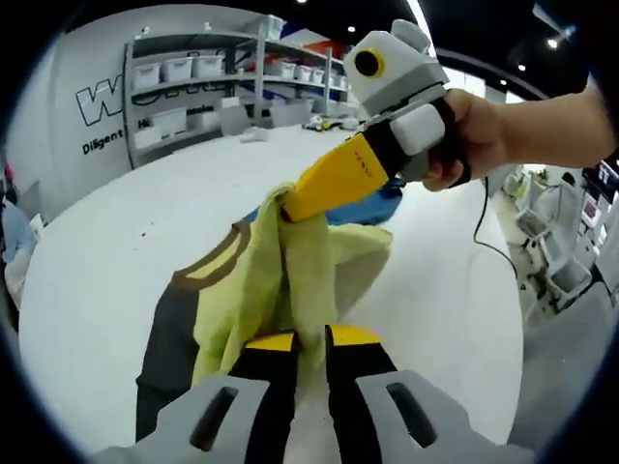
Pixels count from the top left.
Camera-to-brown collar located at (215, 262) range?
1: 37.1 cm
2: 22.7 cm
3: 13.9 cm

2

How far apart, point to point, are the dark grey sleeve located at (169, 338) and the brown collar located at (215, 262)?
1: 27.8 cm
2: 44.1 cm
3: 11.0 cm
4: 17.5 cm

3

Quick one: the blue sleeve located at (362, 207) nearer the lens than the dark grey sleeve located at (169, 338)?
1: Yes
2: No

2

